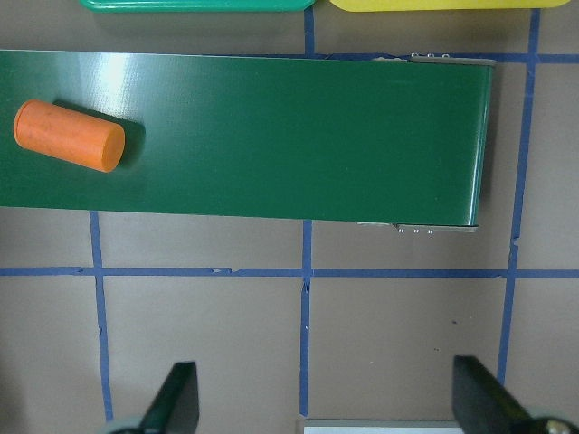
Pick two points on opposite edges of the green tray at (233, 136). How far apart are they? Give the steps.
Real size ≈ 14.6 cm
Opposite edges: (240, 215), (246, 58)
Apparent size = √((246 - 240)² + (215 - 58)²) = 157 px
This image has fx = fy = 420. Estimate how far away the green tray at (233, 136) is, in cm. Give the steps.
Distance from the camera = focal length · real size / apparent size = 420 · 14.6 / 157 = 39.1 cm
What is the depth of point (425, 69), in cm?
38.4
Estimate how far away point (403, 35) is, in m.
0.445
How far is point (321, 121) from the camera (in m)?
0.394
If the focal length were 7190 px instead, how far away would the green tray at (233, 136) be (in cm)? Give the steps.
Distance from the camera = focal length · real size / apparent size = 7190 · 14.6 / 157 = 668.6 cm
